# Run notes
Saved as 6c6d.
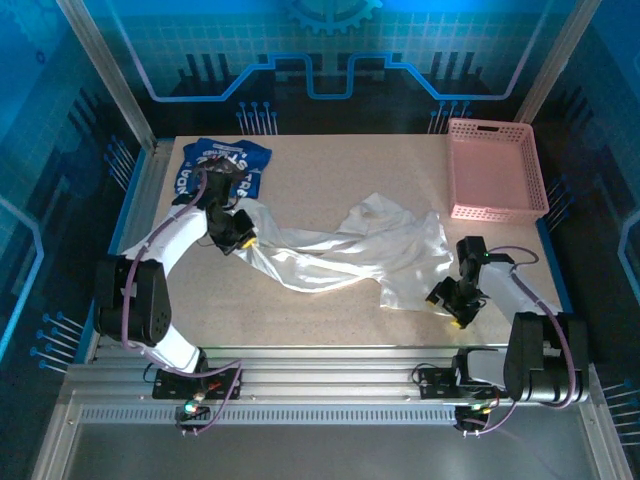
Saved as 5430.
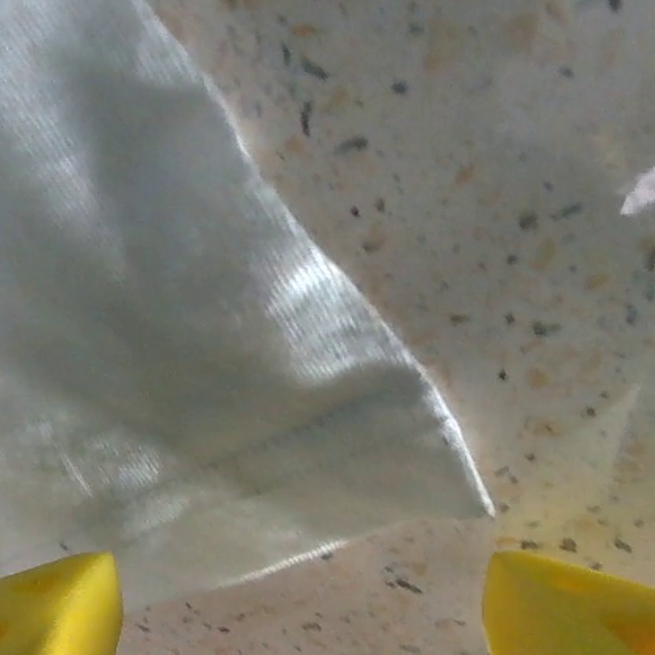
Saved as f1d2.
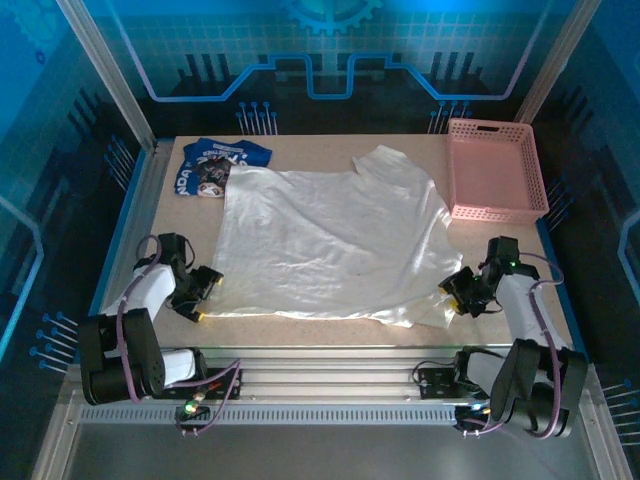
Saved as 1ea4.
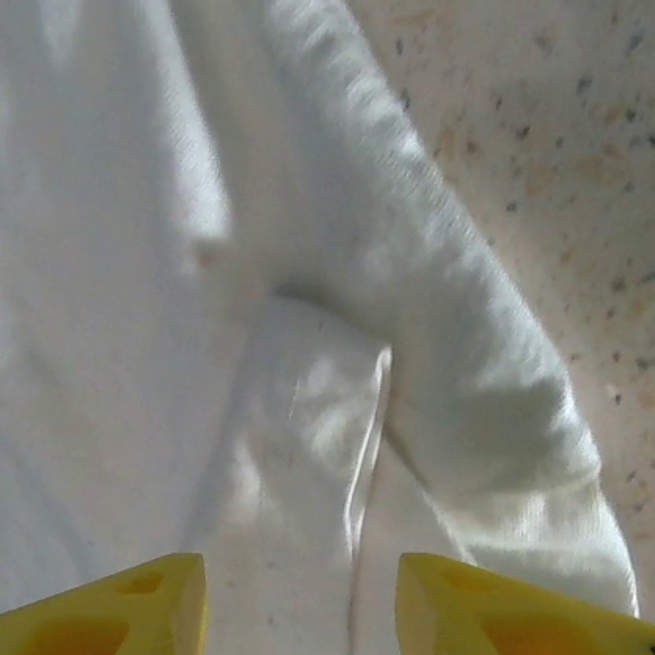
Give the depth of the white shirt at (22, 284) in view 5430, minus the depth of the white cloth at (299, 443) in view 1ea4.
-4.8 cm.
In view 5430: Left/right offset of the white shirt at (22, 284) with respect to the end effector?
Left by 3.7 cm.
